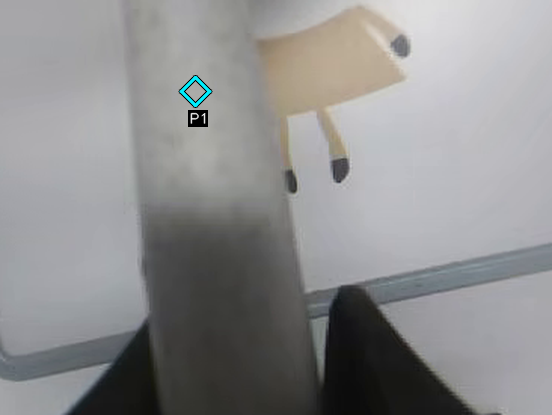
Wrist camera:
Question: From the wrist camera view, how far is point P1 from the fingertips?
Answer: Roughly 0.053 m.

